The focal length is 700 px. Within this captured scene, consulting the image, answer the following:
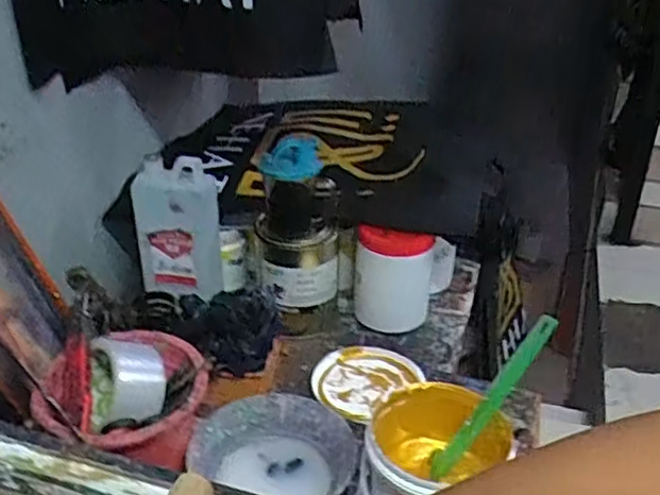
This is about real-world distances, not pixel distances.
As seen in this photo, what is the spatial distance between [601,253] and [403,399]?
216.2cm

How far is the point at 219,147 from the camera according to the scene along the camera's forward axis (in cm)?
107.5

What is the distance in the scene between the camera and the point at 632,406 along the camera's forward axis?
2.00m

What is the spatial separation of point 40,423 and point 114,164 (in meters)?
0.48

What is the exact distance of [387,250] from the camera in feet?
2.95

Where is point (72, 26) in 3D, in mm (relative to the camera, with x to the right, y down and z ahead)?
(-315, -272, 869)

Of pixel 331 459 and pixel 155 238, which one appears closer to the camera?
pixel 331 459

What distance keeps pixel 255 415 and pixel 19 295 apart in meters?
0.28

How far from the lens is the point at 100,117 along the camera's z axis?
0.96 metres

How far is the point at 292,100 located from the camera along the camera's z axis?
114.7 centimetres

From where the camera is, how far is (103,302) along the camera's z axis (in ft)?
2.48

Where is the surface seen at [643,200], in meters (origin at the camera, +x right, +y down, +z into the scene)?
(1.188, -0.179, 2.637)

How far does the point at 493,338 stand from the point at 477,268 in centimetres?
33.5

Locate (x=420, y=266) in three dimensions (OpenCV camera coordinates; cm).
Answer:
(11.7, 2.4, 90.9)

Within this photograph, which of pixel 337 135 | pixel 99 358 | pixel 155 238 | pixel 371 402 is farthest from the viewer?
pixel 337 135

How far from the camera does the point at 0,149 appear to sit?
80.3cm

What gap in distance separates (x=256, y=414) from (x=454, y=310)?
1.261ft

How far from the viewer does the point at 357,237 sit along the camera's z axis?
906 millimetres

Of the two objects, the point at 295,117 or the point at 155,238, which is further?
the point at 295,117

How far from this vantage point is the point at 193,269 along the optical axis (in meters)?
0.94

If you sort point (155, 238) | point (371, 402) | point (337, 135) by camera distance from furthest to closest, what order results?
point (337, 135)
point (155, 238)
point (371, 402)

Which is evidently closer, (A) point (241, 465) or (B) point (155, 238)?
(A) point (241, 465)

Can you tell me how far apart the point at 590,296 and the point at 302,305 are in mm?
1865
